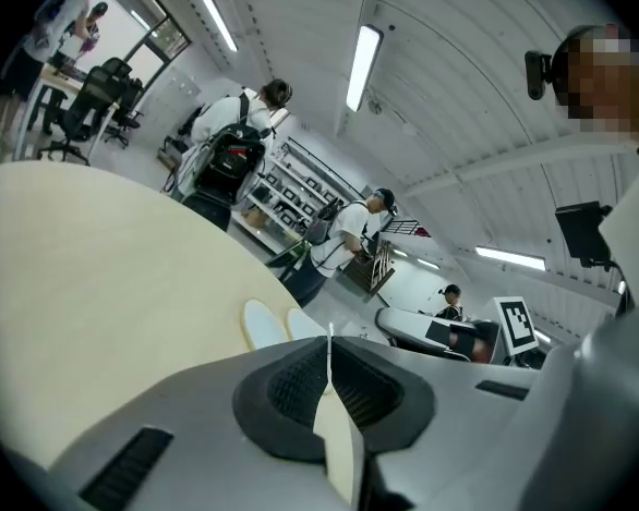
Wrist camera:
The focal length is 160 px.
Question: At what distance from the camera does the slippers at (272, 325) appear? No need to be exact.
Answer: 0.4 m

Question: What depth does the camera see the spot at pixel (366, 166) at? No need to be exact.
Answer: 3.3 m

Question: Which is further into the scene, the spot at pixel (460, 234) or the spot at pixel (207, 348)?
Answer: the spot at pixel (460, 234)

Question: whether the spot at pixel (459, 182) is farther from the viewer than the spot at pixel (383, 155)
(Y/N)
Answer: N

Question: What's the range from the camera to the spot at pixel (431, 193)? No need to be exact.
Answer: 2.7 m

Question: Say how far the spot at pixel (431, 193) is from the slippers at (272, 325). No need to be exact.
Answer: 3.5 m

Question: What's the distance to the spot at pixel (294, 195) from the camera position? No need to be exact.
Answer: 3.0 m

